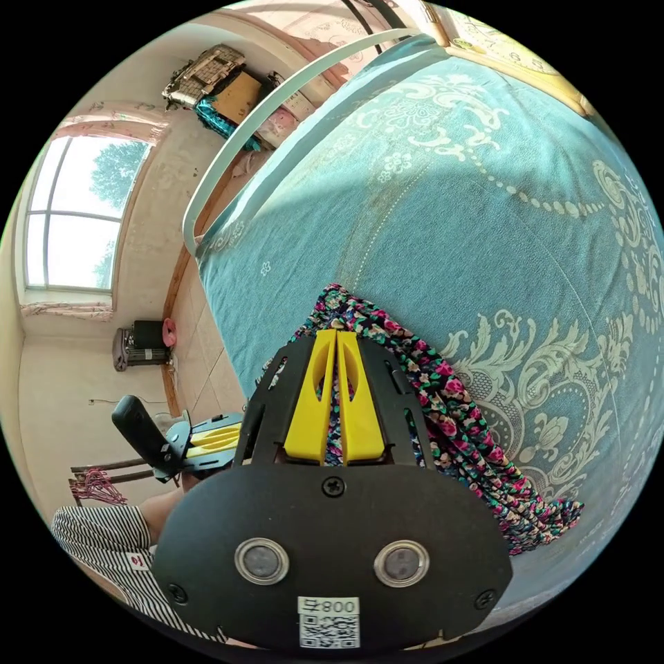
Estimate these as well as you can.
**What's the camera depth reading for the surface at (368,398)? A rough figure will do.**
77 mm

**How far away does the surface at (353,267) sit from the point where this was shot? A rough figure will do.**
193 mm

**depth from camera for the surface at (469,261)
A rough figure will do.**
136 mm

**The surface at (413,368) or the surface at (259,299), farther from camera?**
The surface at (259,299)

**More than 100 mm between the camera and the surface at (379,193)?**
Yes

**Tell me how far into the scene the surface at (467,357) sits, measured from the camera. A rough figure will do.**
139 mm

